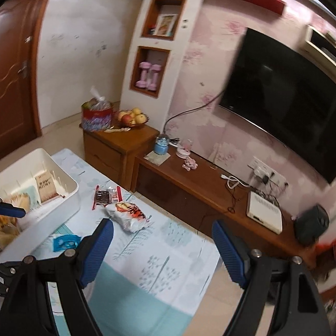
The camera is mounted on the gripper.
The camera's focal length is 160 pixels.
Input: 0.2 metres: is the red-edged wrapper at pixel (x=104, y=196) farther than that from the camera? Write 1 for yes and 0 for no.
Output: 1
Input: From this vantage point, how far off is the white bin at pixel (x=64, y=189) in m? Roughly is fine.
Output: 0.39 metres
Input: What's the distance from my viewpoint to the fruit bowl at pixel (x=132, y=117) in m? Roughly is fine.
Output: 1.06 metres
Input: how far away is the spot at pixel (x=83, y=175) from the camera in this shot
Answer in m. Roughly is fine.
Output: 0.46 metres
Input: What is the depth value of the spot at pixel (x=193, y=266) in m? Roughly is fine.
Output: 0.33 metres
